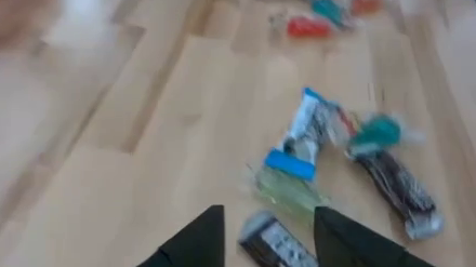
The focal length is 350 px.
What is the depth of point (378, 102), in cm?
29.8
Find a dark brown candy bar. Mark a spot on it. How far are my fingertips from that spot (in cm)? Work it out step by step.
Where the fingertips would meet: at (271, 221), depth ≈ 11.0 cm
Dark brown candy bar: at (398, 184), depth ≈ 23.1 cm
Ahead = object depth - fingertip depth = 23.1 - 11.0 = 12.1 cm
Right of the fingertips ≈ 9.6 cm
Down from the fingertips ≈ -0.3 cm
Straight-line distance = √(ahead² + right² + down²) = √(12.1² + 9.6² + (-0.3)²) = 15.4 cm
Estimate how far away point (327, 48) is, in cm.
34.4
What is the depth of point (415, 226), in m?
0.214
